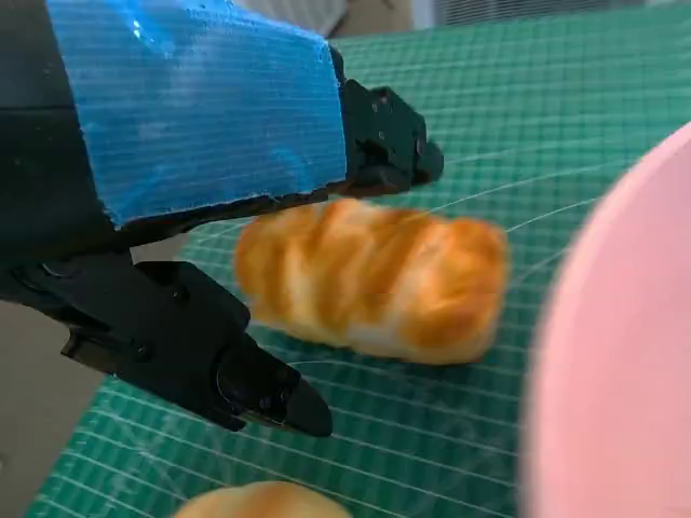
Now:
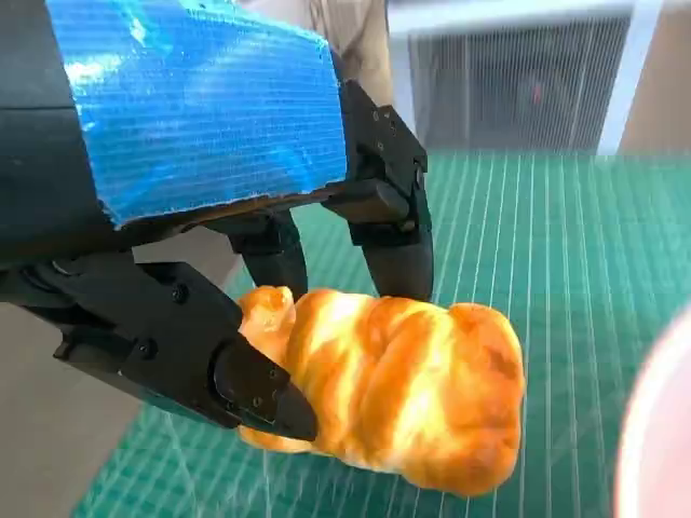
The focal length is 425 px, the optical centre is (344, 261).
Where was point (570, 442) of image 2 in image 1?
hidden
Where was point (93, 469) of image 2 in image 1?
hidden
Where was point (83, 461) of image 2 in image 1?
hidden
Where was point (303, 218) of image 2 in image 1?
hidden
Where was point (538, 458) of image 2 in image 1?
[535, 316]
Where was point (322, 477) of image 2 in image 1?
[315, 349]
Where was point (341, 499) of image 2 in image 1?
[334, 367]
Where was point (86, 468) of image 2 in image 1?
hidden
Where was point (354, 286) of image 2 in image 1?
hidden
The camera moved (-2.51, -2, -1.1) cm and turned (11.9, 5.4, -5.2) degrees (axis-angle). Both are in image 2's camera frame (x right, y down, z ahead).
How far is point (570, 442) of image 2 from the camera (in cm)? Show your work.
Same point in image 1: hidden, so can't triangulate
Depth by eye ≈ 17.9 cm
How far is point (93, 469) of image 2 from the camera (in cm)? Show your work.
Same point in image 1: hidden, so can't triangulate
Depth by eye ≈ 20.2 cm
